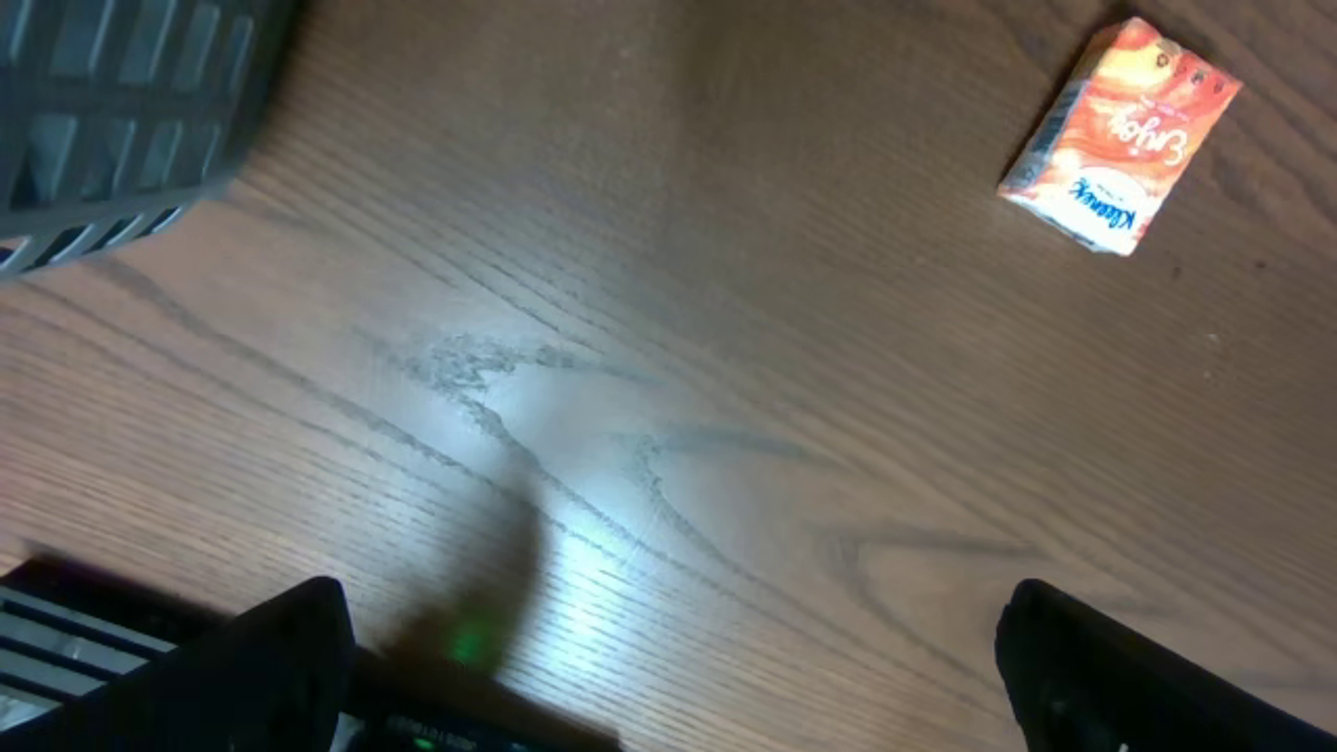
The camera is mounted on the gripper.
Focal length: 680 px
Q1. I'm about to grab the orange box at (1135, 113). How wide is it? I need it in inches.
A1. 2.1

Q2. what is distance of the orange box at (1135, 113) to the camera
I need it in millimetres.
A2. 253

